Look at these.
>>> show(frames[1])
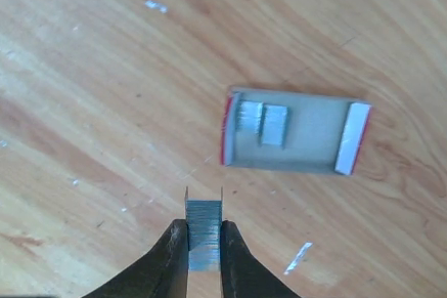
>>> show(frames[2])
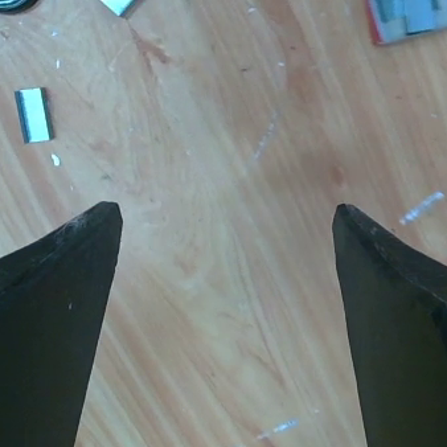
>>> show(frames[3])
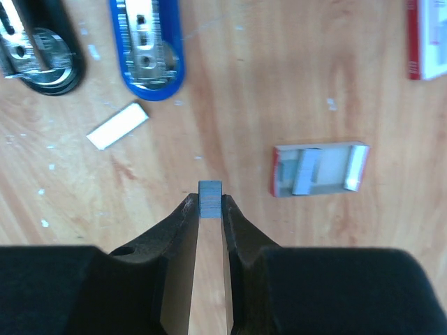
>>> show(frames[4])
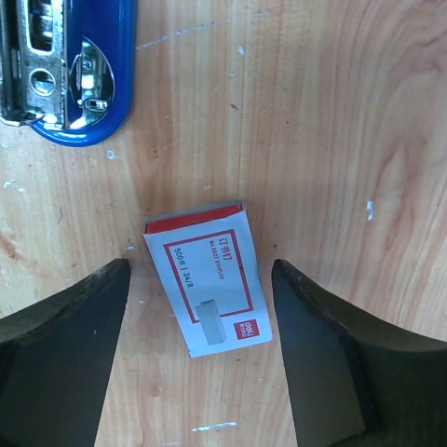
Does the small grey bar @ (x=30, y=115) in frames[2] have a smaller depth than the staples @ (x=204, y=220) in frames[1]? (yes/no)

no

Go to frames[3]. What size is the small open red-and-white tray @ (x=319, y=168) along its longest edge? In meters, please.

0.07 meters

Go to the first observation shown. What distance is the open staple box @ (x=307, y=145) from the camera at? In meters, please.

0.20 meters

